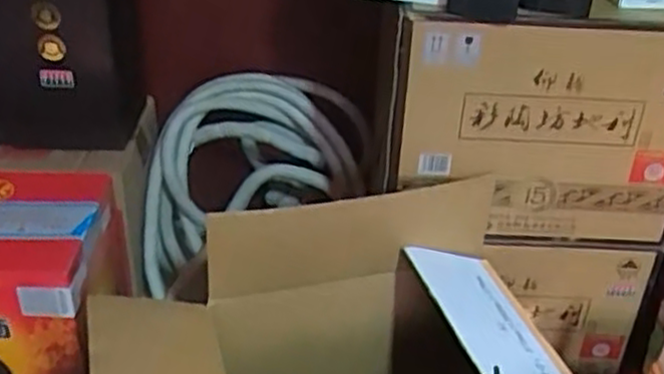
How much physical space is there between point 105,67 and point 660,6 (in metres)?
0.769

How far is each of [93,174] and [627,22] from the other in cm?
77.5

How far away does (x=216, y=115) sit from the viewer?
49.20 inches

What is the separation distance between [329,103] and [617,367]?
62.2 cm

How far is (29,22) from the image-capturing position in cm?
105.8

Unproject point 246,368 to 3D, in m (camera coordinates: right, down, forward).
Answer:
(-0.112, 0.237, 0.981)

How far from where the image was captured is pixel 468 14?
828 mm

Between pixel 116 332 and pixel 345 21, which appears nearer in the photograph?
pixel 116 332

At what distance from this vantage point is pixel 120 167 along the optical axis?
3.892 feet

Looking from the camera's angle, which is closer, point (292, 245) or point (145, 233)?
point (292, 245)

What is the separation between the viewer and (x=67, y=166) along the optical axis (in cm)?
116.9

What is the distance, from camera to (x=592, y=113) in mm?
895

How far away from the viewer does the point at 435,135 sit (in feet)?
3.049

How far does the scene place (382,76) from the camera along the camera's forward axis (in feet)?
4.085

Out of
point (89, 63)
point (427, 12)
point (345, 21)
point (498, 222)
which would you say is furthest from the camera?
point (345, 21)

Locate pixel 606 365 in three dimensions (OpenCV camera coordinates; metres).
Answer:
(0.408, 0.265, 1.108)

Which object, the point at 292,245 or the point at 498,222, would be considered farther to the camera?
the point at 498,222

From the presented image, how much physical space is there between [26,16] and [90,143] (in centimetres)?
21.7

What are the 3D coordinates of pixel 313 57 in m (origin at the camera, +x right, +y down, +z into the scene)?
(-0.032, -0.222, 1.262)

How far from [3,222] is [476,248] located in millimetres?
642

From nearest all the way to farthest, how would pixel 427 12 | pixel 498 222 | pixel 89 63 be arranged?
pixel 427 12
pixel 498 222
pixel 89 63

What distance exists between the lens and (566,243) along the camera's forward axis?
100.0cm

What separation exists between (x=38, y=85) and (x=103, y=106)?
98 millimetres
